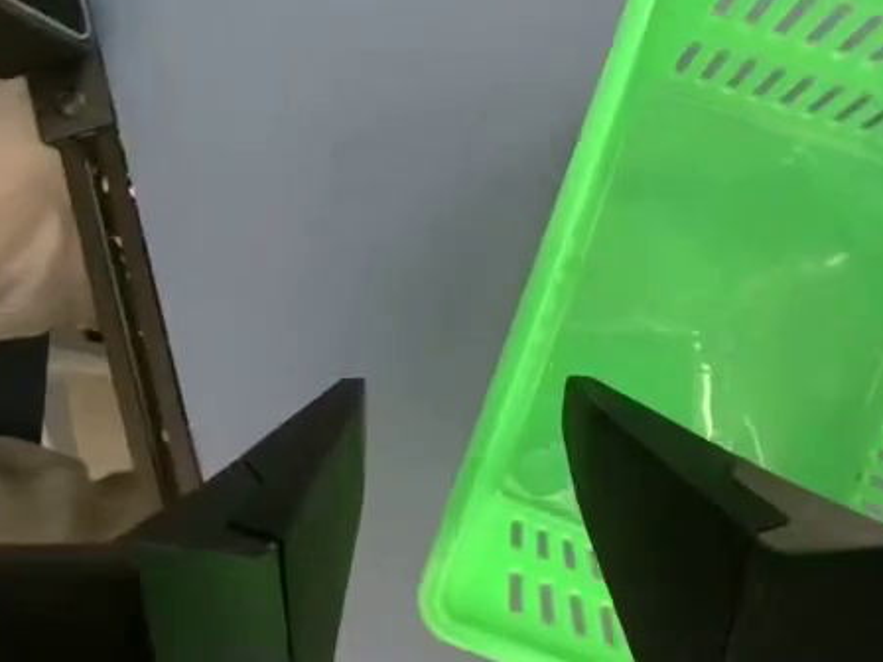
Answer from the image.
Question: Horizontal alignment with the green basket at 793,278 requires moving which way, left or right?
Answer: right

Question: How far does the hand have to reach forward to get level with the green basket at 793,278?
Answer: 68 mm

